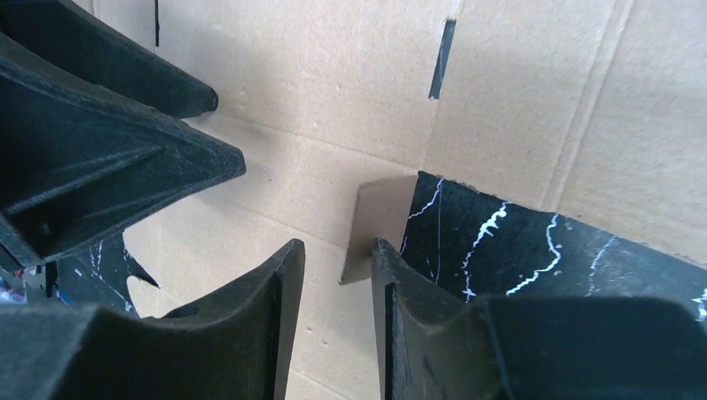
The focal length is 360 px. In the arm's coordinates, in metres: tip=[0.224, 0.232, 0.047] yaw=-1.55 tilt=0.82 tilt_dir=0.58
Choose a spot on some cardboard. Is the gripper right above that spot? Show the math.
Cardboard: pixel (560, 125)
Spot straight below the gripper: (363, 231)
Offset right in the image: about 0.077 m
Offset up in the image: about 0.048 m
Image right, in the arm's axes = (cos(yaw), sin(yaw)) = (cos(-1.55), sin(-1.55)) = (0.021, -1.000)
Image up, in the arm's axes = (-sin(yaw), cos(yaw)) = (1.000, 0.021)
Move = offset right * image right + offset up * image up = 0.077 * (0.021, -1.000) + 0.048 * (1.000, 0.021) = (0.050, -0.076) m
Goal = tip + move = (0.224, 0.232) + (0.050, -0.076) = (0.274, 0.156) m
Length of the move = sqrt(0.050^2 + (-0.076)^2) = 0.091 m
Lined up (within 0.02 m)? 0.091 >= 0.02, so no
